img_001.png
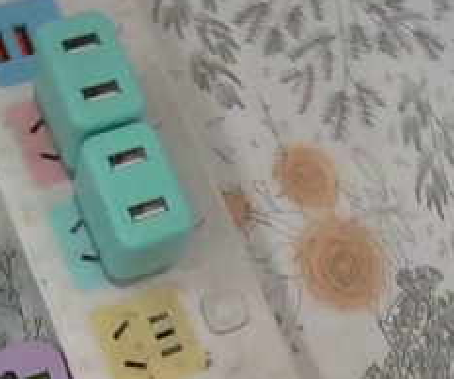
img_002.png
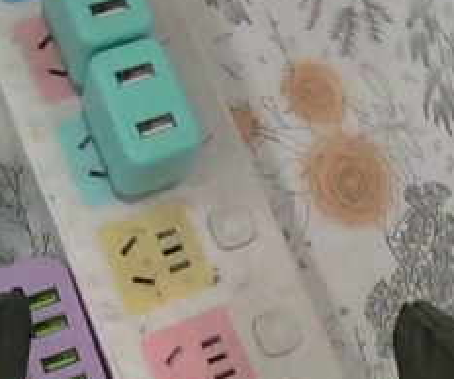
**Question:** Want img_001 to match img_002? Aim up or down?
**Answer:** down

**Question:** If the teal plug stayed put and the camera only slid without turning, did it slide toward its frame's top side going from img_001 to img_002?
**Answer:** no

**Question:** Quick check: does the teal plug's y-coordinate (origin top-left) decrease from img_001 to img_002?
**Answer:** yes

